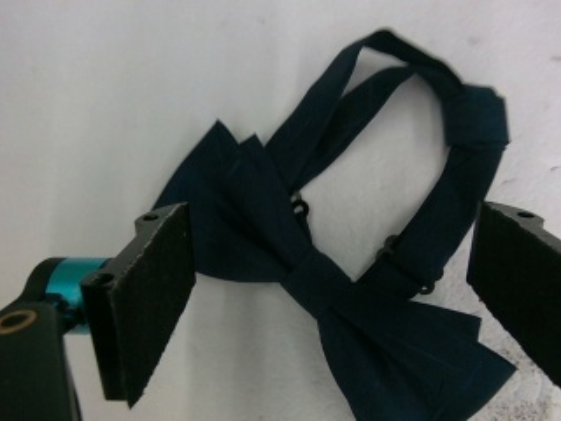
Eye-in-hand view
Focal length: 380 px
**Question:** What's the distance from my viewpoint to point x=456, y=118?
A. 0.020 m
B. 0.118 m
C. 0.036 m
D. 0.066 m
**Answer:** B

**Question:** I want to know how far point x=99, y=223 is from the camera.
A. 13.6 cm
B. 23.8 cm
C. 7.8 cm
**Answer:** A

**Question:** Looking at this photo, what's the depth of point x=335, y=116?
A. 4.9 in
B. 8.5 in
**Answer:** A

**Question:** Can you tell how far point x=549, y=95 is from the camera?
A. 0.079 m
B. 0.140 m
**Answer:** B

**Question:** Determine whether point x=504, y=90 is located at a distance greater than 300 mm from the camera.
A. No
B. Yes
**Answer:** A

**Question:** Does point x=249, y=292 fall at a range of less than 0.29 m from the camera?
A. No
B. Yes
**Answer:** B

